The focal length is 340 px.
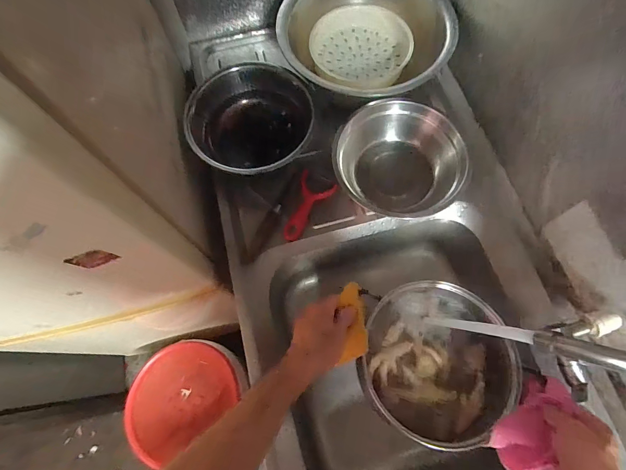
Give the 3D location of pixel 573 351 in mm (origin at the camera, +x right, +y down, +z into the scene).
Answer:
(244, 109, 319)

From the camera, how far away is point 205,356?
1108 mm

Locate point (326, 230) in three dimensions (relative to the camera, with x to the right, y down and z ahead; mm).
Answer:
(26, -9, 634)

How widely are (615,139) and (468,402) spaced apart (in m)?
0.41

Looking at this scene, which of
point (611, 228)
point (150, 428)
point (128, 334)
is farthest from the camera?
point (128, 334)

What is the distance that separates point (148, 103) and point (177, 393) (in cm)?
85.4

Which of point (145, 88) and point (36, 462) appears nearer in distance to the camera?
point (145, 88)

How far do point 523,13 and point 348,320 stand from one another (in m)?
0.53

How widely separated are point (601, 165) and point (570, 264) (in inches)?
6.67

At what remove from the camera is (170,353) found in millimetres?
1032

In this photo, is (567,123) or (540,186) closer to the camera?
(567,123)

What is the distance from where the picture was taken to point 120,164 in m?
0.53

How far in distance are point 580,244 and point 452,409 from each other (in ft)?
1.03

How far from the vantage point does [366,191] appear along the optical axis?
651mm

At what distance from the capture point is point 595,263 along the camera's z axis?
49.6 cm

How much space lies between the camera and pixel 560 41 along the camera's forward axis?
467 millimetres

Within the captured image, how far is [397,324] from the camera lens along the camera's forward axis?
54.9 cm

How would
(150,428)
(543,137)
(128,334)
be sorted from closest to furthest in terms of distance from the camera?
1. (543,137)
2. (150,428)
3. (128,334)

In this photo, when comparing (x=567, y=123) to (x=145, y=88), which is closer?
(x=567, y=123)

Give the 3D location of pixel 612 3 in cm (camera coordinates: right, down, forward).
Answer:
(34.5, -26.7, 39.2)

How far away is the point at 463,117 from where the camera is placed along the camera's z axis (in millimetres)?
705

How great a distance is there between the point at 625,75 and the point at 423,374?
1.534ft

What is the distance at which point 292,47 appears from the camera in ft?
2.23
